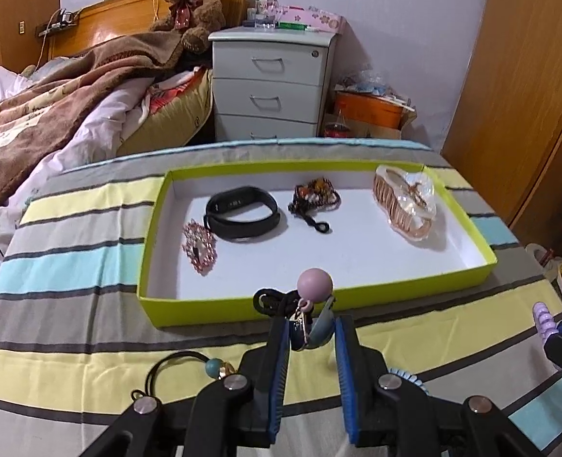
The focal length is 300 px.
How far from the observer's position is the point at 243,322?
0.196m

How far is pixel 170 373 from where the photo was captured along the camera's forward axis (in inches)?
6.48

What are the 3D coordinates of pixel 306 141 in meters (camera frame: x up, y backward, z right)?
(0.117, -0.388, 0.032)

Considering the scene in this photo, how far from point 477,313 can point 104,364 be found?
0.946 feet

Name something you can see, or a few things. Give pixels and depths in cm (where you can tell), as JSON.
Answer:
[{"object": "green tray", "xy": [380, 294], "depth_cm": 19.4}, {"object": "white nightstand", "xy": [272, 84], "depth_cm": 91.9}, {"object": "pink brooch", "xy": [199, 246], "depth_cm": 23.7}, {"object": "wooden wardrobe", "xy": [558, 59]}, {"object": "brown blanket", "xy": [24, 108]}, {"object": "dark beaded bracelet", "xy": [313, 198]}]

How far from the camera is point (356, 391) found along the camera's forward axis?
0.071 m

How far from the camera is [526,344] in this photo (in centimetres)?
17.6

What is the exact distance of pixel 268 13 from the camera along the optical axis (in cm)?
98.0

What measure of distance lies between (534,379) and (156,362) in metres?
0.286

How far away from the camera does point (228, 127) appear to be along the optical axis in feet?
3.477

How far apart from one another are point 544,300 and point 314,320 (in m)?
0.269

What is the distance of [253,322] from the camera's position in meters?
0.196

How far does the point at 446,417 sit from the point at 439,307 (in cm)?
17.0

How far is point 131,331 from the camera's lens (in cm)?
18.3

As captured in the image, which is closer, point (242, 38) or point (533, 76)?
point (533, 76)

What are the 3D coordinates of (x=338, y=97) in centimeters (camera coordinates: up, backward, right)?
(53.9, -112.0, 22.4)

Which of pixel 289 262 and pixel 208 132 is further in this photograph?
pixel 208 132

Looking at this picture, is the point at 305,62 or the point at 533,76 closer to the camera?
the point at 533,76
